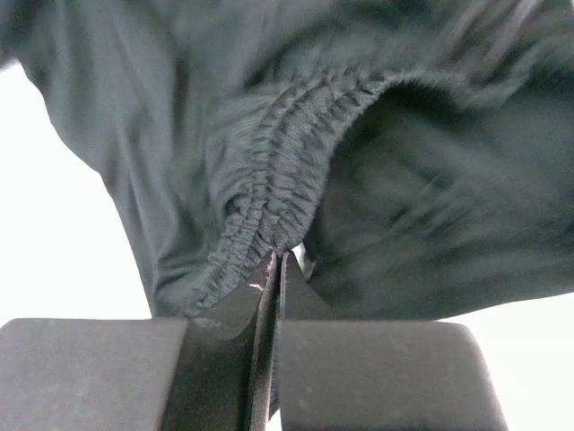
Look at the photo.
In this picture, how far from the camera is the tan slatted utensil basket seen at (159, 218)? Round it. not visible
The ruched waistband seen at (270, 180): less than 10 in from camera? yes
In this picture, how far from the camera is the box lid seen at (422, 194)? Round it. not in this picture
